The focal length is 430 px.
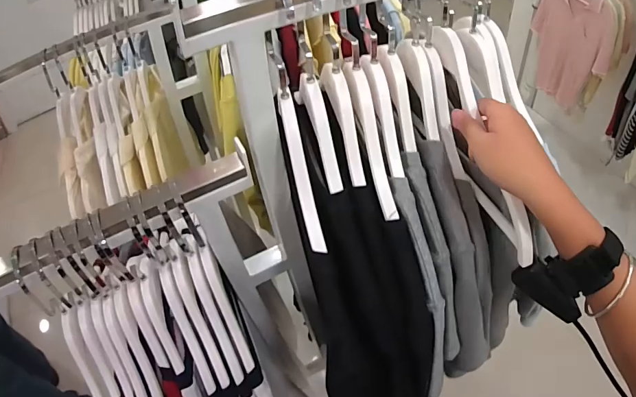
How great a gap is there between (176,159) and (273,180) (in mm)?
467

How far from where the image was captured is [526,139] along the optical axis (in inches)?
12.16

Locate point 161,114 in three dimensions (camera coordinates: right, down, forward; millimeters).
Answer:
(-313, -148, 789)

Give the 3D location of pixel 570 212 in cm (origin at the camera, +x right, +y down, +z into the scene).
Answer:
(18.9, 1.7, 28.4)

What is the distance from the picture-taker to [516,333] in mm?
1152

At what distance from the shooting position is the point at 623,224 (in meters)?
1.64

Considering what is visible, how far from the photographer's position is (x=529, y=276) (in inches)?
12.84

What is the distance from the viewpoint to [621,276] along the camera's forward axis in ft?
0.88

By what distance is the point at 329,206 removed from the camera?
0.37 meters

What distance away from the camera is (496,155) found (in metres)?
0.32

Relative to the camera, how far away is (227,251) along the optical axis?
0.45 m

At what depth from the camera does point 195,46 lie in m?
0.28

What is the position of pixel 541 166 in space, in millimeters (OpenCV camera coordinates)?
(172, -21, 298)
